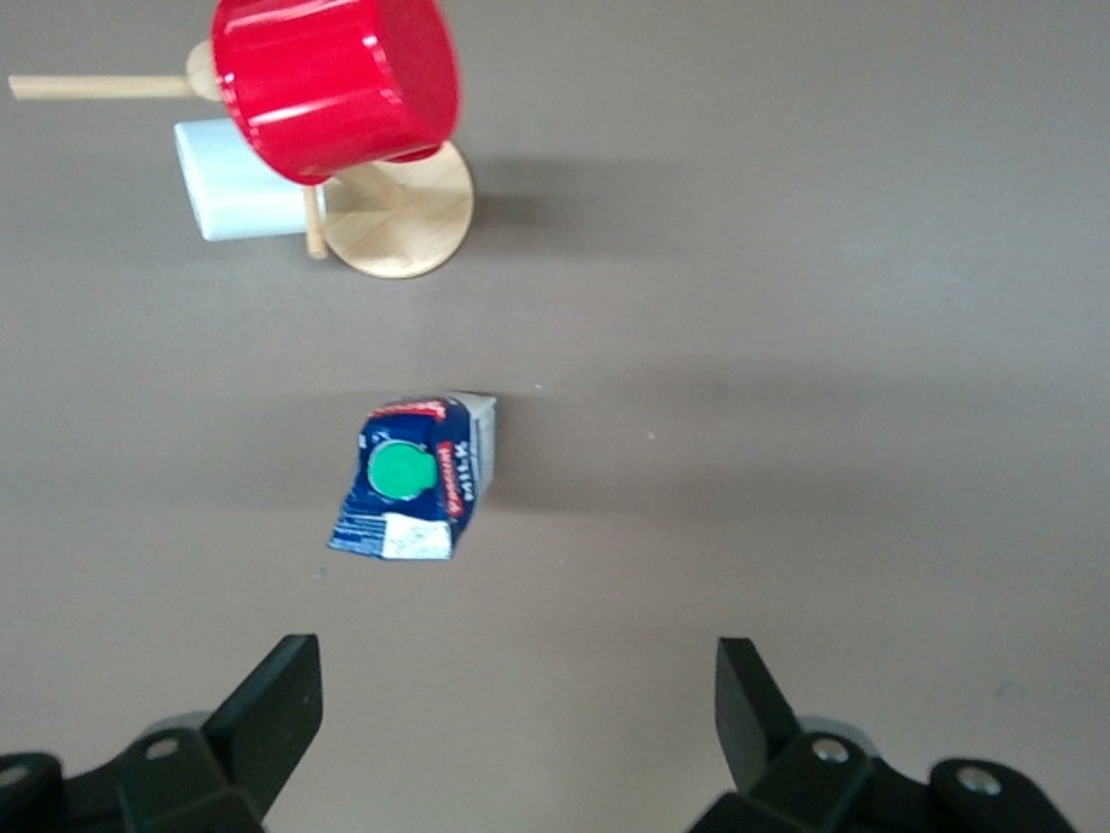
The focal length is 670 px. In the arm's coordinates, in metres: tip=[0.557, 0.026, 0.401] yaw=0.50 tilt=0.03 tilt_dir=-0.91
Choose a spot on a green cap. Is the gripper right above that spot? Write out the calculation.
Green cap: at (403, 469)
Going straight down, the gripper lands at: (546, 439)
Offset right in the picture ≈ -0.075 m
Offset up in the picture ≈ 0.013 m (measured in the arm's xy plane; from this camera angle, the point appears below the landing spot)
Picture right, in the arm's axes = (cos(yaw), sin(yaw)) = (cos(0.50), sin(0.50)) = (0.878, 0.479)
Picture up, in the arm's axes = (-sin(yaw), cos(yaw)) = (-0.479, 0.878)
Move = offset right * picture right + offset up * picture up = -0.075 * (0.878, 0.479) + 0.013 * (-0.479, 0.878) = (-0.072, -0.025) m
Goal = tip + move = (0.557, 0.026) + (-0.072, -0.025) = (0.485, 0.001) m
Distance to move = sqrt((-0.072)^2 + (-0.025)^2) = 0.076 m
Lined up (within 0.02 m)? 0.076 >= 0.02, so no
